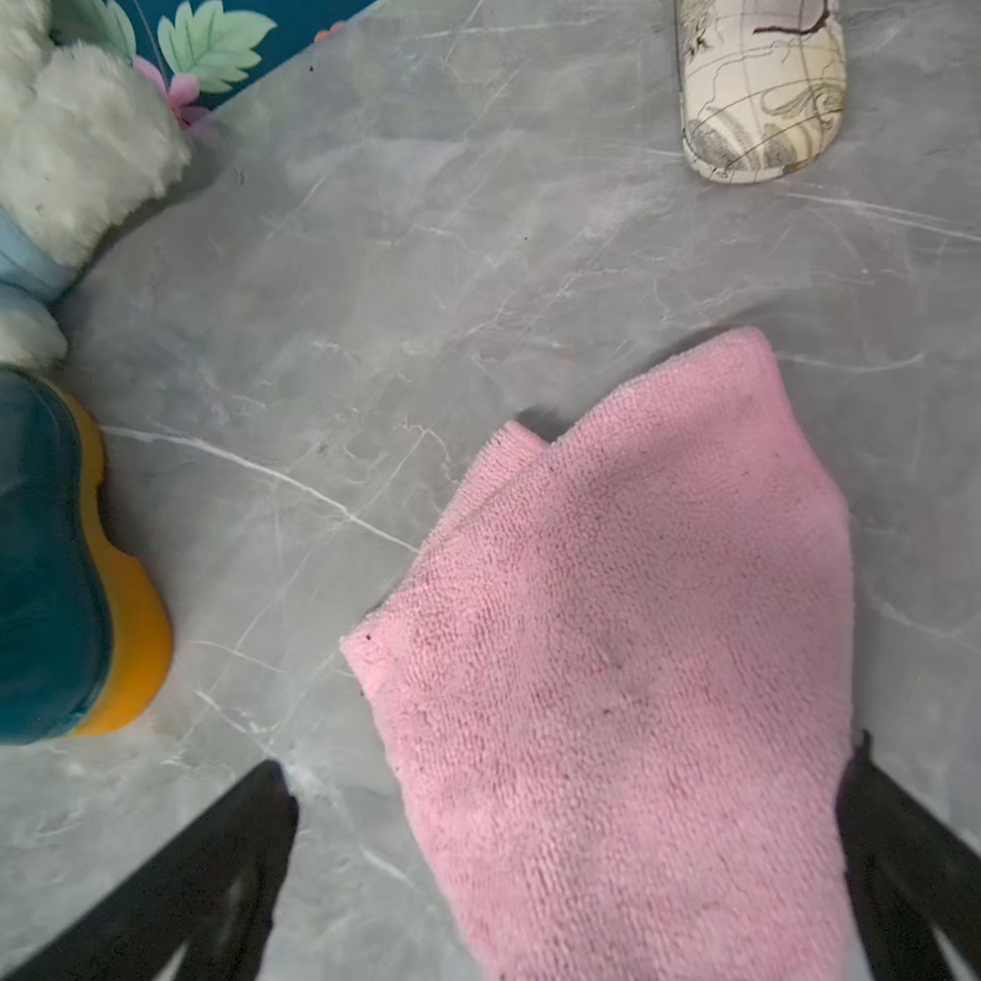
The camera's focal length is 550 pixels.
To center the gripper on the sole at (136, 615), go left or right?
left
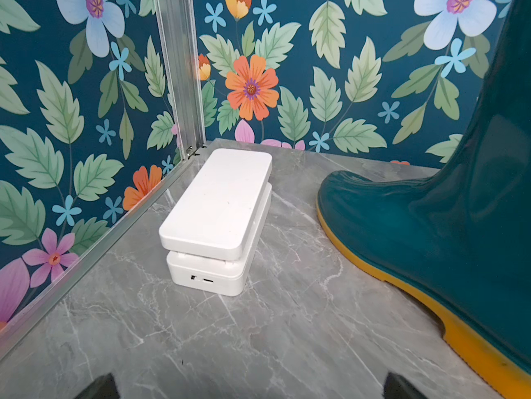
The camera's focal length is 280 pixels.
To center the gripper on the sole, go left or right?
right
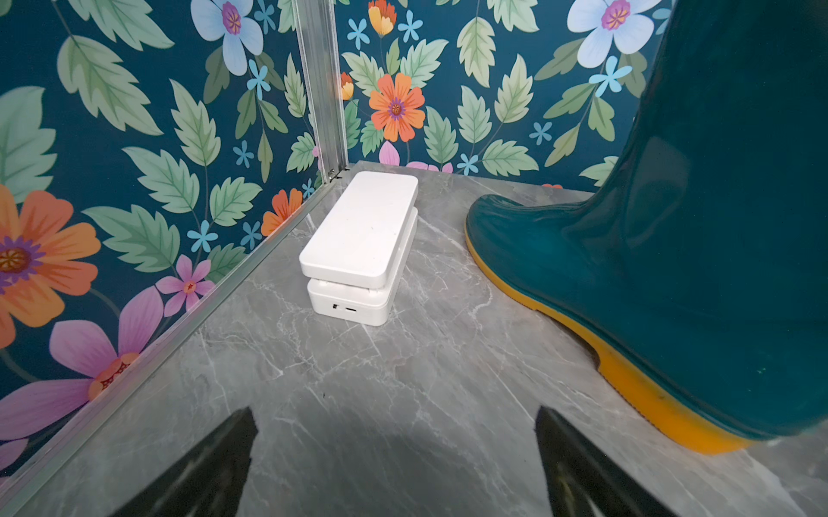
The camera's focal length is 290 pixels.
To center the gripper on the sole, go left or right?
right
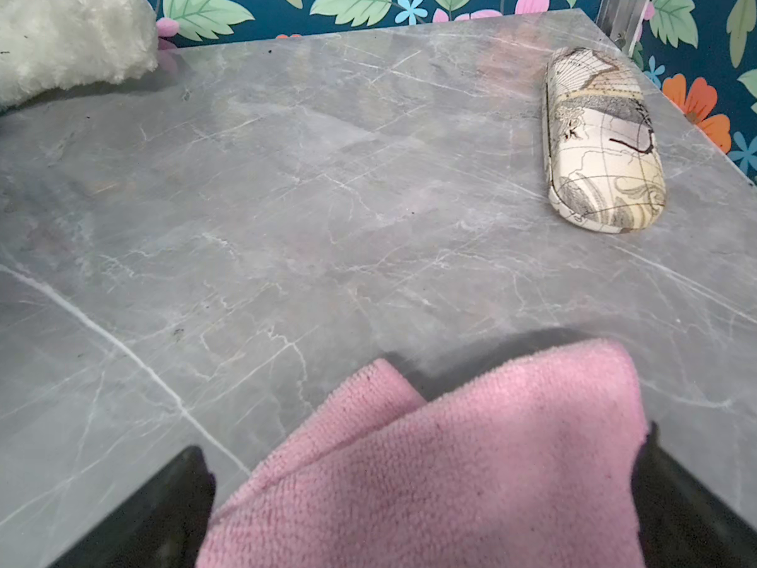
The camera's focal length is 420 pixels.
To center the gripper on the pink cloth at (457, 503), go left or right?
right
